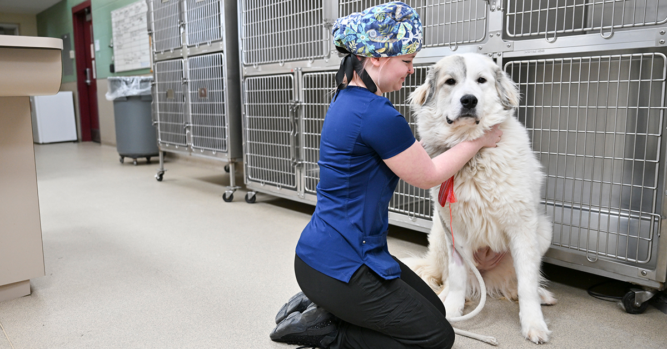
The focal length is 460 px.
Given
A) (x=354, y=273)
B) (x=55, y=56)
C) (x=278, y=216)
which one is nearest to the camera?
(x=354, y=273)

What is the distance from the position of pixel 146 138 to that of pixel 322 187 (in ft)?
16.9

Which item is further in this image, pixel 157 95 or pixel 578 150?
pixel 157 95

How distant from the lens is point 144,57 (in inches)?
271

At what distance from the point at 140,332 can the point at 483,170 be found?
1.41 meters

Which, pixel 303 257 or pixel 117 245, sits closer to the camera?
pixel 303 257

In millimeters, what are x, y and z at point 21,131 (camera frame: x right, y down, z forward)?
(-1315, -181, 1928)

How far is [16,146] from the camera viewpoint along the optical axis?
75.6 inches

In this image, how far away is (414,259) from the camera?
217cm

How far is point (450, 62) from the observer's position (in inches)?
65.7

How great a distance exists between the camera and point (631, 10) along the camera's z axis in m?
2.10

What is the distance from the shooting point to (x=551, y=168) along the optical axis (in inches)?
91.4

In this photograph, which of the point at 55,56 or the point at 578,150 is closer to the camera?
the point at 55,56

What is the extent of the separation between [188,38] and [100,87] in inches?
203

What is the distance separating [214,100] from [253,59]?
2.23 feet

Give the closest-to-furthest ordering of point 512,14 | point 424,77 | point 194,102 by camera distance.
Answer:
point 512,14, point 424,77, point 194,102

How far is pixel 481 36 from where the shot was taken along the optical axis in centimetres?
235

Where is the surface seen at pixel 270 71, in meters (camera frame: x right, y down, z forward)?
(-0.48, -0.79, 3.51)

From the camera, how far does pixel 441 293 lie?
1.90 meters

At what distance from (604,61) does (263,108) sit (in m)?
2.39

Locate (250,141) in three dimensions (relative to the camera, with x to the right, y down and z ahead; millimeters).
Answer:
(-694, -276, 3822)

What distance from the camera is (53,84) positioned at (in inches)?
68.9

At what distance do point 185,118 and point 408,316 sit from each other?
3.73m
